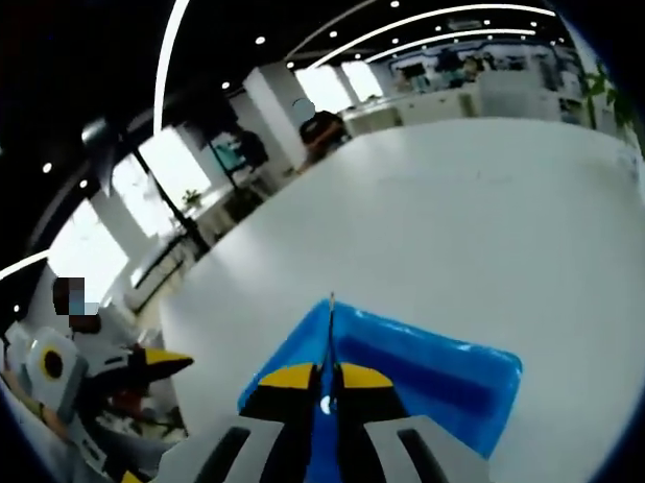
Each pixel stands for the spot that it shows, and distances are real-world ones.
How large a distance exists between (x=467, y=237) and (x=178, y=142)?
4355 millimetres

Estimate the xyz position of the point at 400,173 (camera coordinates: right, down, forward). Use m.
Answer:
(0.176, -0.156, 0.466)

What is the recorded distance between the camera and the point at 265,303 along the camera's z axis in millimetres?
311

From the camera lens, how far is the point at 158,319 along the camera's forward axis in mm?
2173

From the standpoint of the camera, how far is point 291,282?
32.4 cm

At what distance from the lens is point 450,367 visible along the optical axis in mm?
118

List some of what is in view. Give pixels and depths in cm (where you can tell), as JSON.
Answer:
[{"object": "tweezers", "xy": [330, 329]}, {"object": "container", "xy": [445, 381], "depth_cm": 12.2}]

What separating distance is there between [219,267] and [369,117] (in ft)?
9.66

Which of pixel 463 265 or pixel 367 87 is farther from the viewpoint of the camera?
pixel 367 87

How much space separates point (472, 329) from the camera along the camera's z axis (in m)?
0.15

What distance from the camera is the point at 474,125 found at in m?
0.56

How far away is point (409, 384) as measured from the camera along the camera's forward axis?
0.448 ft

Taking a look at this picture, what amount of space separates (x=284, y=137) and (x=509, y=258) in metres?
3.94

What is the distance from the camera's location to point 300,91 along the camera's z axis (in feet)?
10.63

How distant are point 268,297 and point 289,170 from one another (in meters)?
4.26

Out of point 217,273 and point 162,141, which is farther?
point 162,141

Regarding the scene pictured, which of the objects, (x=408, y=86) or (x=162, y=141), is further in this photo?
(x=408, y=86)

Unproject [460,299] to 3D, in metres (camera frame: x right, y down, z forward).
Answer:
(0.132, 0.054, 0.176)
